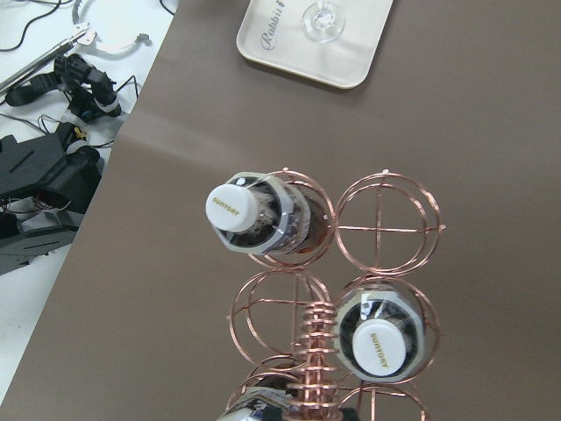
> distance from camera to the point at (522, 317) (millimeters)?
~590 millimeters
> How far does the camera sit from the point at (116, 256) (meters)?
~0.655 meters
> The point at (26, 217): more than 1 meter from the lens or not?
no
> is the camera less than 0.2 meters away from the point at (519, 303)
no
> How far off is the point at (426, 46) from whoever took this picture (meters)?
~0.661 meters
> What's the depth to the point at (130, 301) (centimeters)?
~64.3 centimeters
